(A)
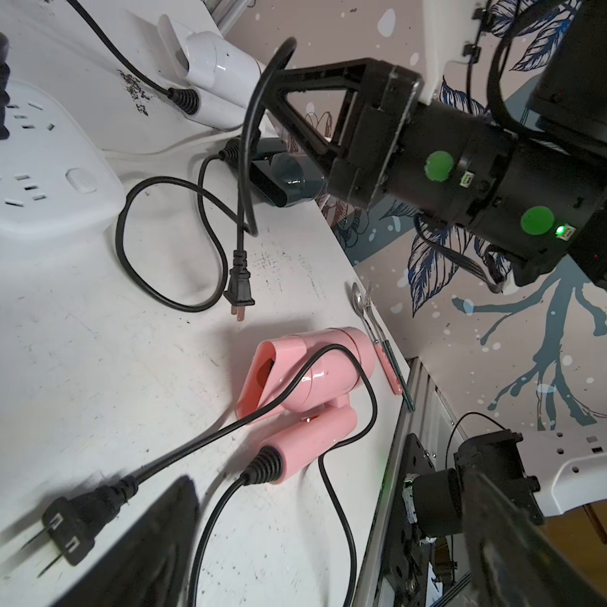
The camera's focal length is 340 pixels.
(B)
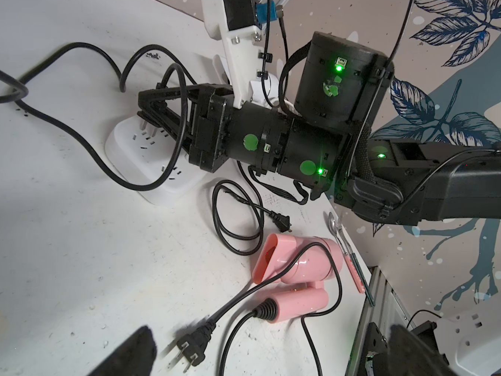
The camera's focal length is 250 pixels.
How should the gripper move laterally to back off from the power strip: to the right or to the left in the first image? right
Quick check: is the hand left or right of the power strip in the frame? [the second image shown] right
